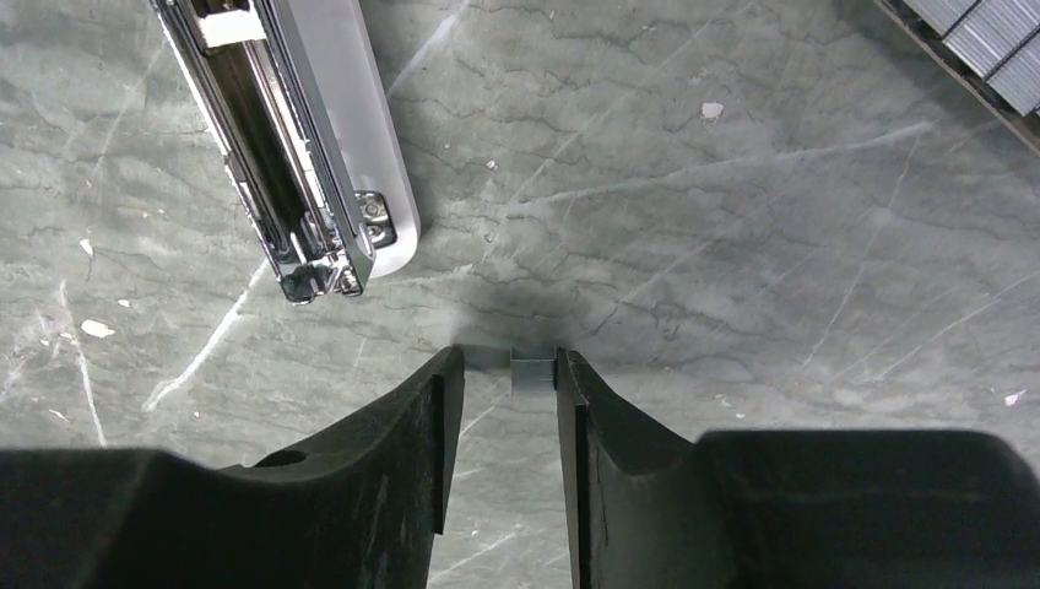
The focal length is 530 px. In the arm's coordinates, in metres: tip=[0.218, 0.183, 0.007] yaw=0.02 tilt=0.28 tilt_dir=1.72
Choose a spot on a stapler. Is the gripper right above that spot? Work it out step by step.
Stapler: at (276, 60)
Going straight down, the gripper lands at: (509, 353)
Offset right in the image ≈ -0.031 m
Offset up in the image ≈ 0.084 m
Image right, in the arm's axes = (cos(yaw), sin(yaw)) = (cos(0.02), sin(0.02)) = (1.000, 0.020)
Image up, in the arm's axes = (-sin(yaw), cos(yaw)) = (-0.020, 1.000)
Move = offset right × image right + offset up × image up = -0.031 × (1.000, 0.020) + 0.084 × (-0.020, 1.000) = (-0.033, 0.083) m
Goal = tip + move = (0.218, 0.183) + (-0.033, 0.083) = (0.185, 0.266) m
Distance to move = √((-0.033)² + 0.083²) = 0.089 m
Lined up (within 0.02 m)? 0.089 ≥ 0.02, so no
